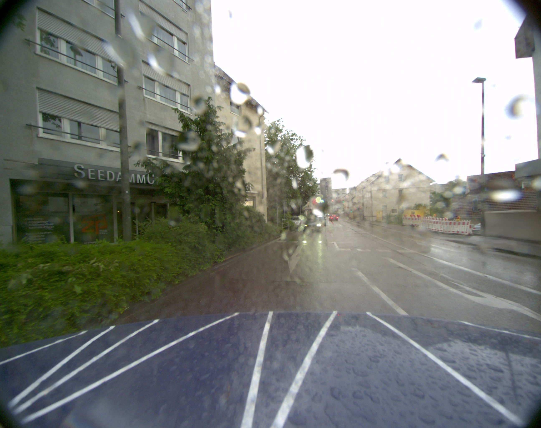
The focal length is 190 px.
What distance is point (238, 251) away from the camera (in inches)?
291

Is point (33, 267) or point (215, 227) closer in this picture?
point (33, 267)

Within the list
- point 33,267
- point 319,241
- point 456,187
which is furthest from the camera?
point 456,187

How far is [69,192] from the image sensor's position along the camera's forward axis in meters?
8.04

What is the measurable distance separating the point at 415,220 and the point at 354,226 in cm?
707

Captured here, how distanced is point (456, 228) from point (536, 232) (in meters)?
5.98

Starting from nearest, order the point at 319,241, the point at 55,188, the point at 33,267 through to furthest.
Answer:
the point at 33,267 < the point at 55,188 < the point at 319,241

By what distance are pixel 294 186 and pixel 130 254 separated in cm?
2607

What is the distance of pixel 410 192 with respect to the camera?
3536cm

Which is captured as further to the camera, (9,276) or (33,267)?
(33,267)

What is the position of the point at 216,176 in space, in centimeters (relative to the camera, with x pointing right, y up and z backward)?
(-173, 126, -601)

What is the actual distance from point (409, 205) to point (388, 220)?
8385 mm

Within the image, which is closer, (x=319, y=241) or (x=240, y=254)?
(x=240, y=254)

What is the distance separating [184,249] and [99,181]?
5066mm

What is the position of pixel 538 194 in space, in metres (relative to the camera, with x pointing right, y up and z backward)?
(12.46, 1.03, -8.87)

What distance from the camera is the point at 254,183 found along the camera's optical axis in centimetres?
1702

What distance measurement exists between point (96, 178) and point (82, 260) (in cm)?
513

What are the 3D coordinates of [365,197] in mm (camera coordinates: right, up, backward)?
(22212, 4367, -44790)

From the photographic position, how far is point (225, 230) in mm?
6676

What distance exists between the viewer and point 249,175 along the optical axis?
54.2 ft

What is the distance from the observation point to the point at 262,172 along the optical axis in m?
17.7

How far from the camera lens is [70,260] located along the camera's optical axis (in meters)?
3.07

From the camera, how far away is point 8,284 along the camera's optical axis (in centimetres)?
225
